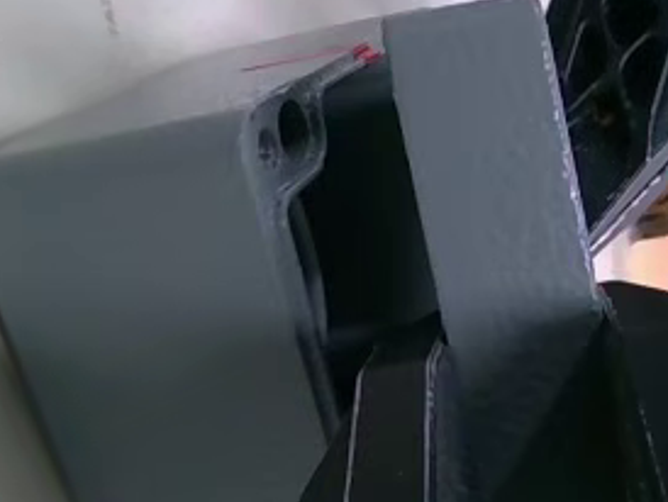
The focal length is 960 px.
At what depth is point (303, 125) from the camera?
0.347 ft

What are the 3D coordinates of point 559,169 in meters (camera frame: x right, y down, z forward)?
(0.021, -0.007, 0.088)

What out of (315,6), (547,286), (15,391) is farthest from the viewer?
(315,6)

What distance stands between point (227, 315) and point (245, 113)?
23 mm

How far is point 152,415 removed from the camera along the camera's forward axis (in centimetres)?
11.9

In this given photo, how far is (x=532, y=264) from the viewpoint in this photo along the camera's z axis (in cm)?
8.8

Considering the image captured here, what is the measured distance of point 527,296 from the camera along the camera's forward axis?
88 millimetres

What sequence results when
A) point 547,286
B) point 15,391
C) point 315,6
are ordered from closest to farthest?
point 547,286 → point 15,391 → point 315,6

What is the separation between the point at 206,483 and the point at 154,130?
0.044 m

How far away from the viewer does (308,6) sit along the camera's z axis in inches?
8.99

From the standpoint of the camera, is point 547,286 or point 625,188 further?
point 625,188

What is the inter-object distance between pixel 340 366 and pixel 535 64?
4.1cm

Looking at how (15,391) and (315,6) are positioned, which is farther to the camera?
(315,6)

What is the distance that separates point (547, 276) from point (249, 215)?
0.034m

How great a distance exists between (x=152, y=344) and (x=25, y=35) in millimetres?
53

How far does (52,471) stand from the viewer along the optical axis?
13.0 cm

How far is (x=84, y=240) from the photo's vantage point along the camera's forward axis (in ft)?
0.374

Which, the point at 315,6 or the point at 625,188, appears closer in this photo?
the point at 625,188

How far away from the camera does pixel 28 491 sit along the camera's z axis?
4.96 inches

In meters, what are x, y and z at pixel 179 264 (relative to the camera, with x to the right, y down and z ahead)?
(-0.017, 0.002, 0.109)

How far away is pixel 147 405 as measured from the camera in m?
0.118

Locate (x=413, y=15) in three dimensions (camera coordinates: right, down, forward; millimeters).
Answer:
(8, -22, 92)
